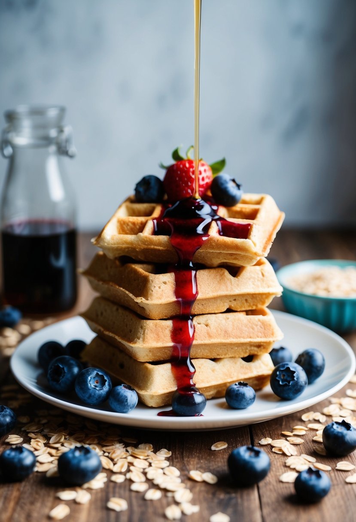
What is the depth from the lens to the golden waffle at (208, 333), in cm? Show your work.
Edge pixels: (84, 318), (282, 333)
True span across the view ≈ 10.8 cm
Apparent span = √((282 − 84)² + (333 − 318)²) = 199 px
Focal length ≈ 950 px
Distance = focal length × true span / apparent span = 950 × 10.8 / 199 = 51.6 cm
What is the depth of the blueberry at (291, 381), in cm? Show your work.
Edge pixels: (289, 362), (289, 400)
True span across the view ≈ 2.1 cm
Apparent span = 400 − 362 = 38 px
Distance = focal length × true span / apparent span = 950 × 2.1 / 38 = 52.5 cm
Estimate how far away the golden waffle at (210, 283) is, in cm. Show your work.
Edge pixels: (88, 281), (282, 289)
True span across the view ≈ 10.5 cm
Apparent span = √((282 − 88)² + (289 − 281)²) = 194 px
Distance = focal length × true span / apparent span = 950 × 10.5 / 194 = 51.4 cm
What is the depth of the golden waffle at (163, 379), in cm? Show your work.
Edge pixels: (83, 358), (270, 377)
True span across the view ≈ 10.2 cm
Apparent span = √((270 − 83)² + (377 − 358)²) = 188 px
Distance = focal length × true span / apparent span = 950 × 10.2 / 188 = 51.5 cm
